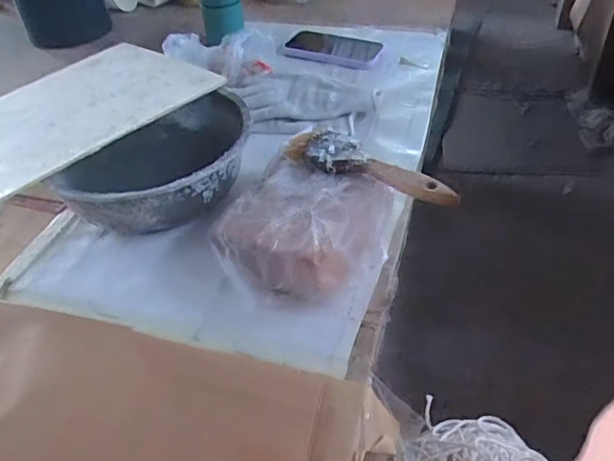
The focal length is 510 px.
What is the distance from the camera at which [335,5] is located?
1.037m

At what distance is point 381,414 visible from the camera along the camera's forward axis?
0.373m

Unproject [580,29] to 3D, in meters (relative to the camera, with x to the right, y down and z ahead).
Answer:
(1.120, -0.822, 2.084)

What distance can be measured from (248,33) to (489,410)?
1.177 meters

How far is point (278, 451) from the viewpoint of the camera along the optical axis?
13.21 inches

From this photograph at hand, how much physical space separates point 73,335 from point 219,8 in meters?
0.600

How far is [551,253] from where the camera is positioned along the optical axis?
1.411m

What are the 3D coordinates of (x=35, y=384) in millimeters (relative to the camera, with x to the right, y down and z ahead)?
(-184, 104, 345)

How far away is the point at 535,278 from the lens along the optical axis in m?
1.438

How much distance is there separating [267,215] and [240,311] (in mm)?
87

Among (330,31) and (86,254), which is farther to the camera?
(330,31)

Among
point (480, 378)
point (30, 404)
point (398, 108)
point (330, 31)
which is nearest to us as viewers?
point (30, 404)

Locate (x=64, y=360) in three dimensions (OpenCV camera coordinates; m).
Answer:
(-0.172, 0.092, 0.361)

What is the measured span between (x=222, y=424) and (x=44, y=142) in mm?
337

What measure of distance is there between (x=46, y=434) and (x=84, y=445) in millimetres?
25

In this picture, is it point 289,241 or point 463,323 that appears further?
point 463,323

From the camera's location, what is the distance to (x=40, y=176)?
17.78 inches

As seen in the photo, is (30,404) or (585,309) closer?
(30,404)

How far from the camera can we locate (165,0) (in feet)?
3.325

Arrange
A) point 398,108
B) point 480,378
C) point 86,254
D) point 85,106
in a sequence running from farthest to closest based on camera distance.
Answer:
point 480,378
point 398,108
point 85,106
point 86,254

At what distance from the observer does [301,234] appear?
41.6 centimetres

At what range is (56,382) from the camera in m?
0.347

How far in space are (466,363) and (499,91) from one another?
1010 millimetres
